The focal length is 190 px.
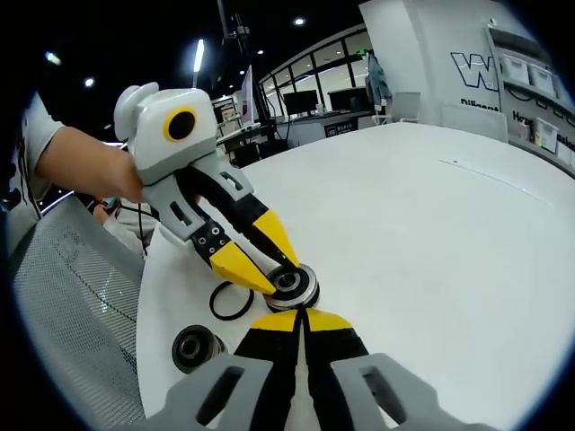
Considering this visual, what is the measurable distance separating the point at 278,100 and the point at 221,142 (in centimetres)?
459.2

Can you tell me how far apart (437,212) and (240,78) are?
5437 millimetres

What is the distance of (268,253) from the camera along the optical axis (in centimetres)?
14.7

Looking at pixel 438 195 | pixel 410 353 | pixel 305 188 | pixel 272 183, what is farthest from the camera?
pixel 272 183

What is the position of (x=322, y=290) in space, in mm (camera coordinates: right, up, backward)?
(20, -55, -142)

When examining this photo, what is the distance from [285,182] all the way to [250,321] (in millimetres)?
273

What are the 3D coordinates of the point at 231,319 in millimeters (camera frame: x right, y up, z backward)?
(-52, -80, -132)

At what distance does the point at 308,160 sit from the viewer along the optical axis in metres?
0.458

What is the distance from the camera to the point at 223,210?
151mm

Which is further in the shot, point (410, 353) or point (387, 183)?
point (387, 183)

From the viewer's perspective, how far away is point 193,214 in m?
0.125

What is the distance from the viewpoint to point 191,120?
100mm

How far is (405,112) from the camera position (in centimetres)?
169.3

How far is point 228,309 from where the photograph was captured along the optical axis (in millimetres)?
143

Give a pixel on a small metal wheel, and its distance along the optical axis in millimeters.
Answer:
(295, 285), 129 millimeters

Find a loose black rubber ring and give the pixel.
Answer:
(231, 301)

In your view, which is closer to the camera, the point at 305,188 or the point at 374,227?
the point at 374,227

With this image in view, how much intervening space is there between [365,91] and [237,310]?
125.89 inches

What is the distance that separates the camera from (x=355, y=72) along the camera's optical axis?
2.662 meters
